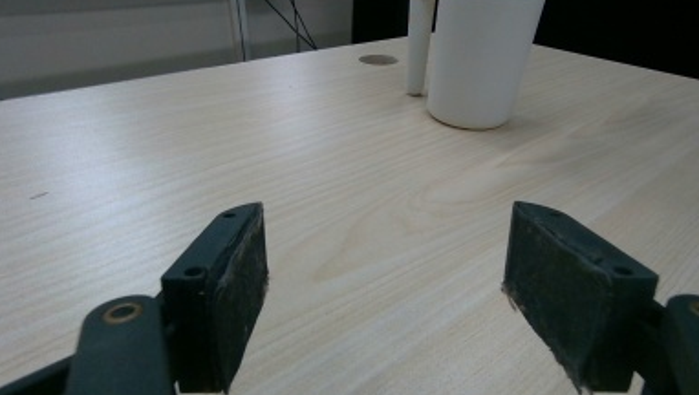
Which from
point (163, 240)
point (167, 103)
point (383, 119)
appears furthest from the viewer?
point (167, 103)

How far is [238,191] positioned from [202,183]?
2.5 centimetres

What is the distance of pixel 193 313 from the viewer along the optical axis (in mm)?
70

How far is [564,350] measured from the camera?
74 millimetres

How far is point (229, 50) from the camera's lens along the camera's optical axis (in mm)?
1603

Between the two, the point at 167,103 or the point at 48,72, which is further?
the point at 48,72

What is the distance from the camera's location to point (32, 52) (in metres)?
1.24

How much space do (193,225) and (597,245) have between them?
0.18 metres

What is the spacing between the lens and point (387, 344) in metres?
0.15

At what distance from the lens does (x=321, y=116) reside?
1.092 feet

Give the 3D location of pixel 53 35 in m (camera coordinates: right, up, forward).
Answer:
(-0.924, 0.507, 1.247)

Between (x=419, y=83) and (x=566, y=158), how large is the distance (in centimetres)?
14.9

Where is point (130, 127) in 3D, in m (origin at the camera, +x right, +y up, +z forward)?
(-0.169, 0.055, 0.308)

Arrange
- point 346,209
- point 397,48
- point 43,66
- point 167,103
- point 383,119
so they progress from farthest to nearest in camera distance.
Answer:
point 43,66 → point 397,48 → point 167,103 → point 383,119 → point 346,209

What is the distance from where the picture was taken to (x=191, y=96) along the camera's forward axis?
1.210 ft

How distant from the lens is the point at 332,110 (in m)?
0.34

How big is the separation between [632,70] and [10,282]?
0.59 meters

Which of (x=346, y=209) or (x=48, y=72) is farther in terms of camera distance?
(x=48, y=72)

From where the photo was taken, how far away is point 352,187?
24.0 cm

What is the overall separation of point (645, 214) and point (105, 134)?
36.3 cm

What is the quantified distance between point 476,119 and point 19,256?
0.957 feet

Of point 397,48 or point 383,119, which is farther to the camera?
point 397,48

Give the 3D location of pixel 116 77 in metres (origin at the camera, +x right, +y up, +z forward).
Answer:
(-0.822, 0.423, 1.404)
